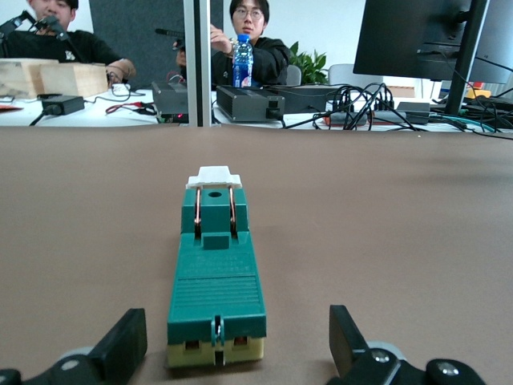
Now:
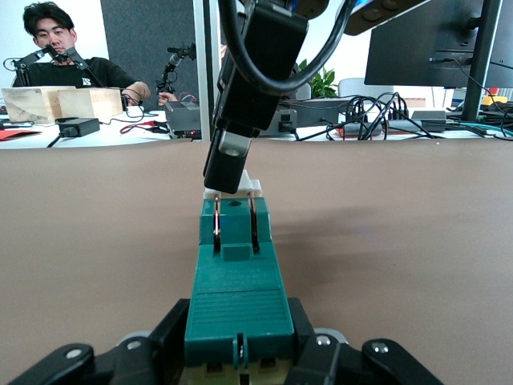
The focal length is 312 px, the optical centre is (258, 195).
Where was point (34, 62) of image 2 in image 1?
[13, 31]
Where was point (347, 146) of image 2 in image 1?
[332, 135]
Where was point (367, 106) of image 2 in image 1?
[354, 95]
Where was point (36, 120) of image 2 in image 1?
[16, 95]
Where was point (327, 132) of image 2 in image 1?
[314, 121]
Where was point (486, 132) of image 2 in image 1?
[467, 126]
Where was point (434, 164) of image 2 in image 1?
[412, 157]
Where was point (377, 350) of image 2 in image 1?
on the gripper
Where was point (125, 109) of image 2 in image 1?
[110, 87]
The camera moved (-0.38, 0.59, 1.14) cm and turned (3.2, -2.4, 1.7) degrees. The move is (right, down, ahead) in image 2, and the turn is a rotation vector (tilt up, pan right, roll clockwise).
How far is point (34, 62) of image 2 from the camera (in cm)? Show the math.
Same point in image 1: (13, 31)
Lens distortion: small
Without the rotation = (13, 31) rotated by (-3.2, 2.4, -1.7) degrees = (35, 64)
Parallax in y = 64 - 62 = 2 px, too small to triangulate
Depth ≈ 143.8 cm
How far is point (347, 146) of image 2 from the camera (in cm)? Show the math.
Same point in image 1: (332, 135)
Lens distortion: small
Without the rotation = (332, 135) rotated by (-3.2, 2.4, -1.7) degrees = (344, 150)
Parallax in y = 150 - 146 = 4 px, too small to triangulate
Depth ≈ 56.0 cm
